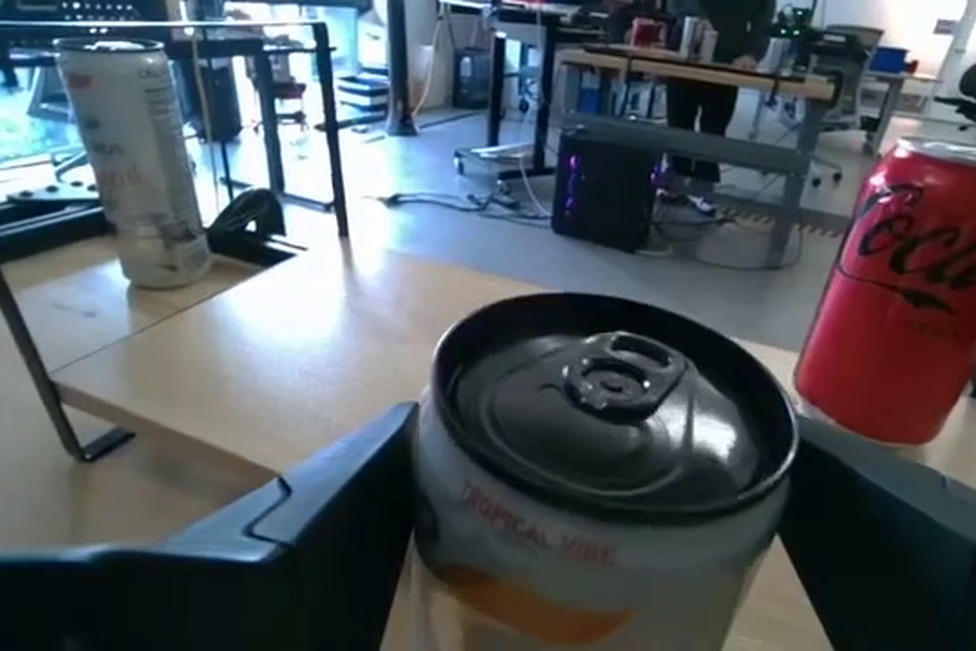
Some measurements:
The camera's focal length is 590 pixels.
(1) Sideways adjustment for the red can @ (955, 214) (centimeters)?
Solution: Right 13.5 centimeters
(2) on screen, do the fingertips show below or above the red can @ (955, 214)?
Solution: Below
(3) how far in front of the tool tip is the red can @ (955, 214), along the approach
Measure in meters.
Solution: 0.113 meters
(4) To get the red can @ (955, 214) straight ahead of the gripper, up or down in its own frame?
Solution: Up
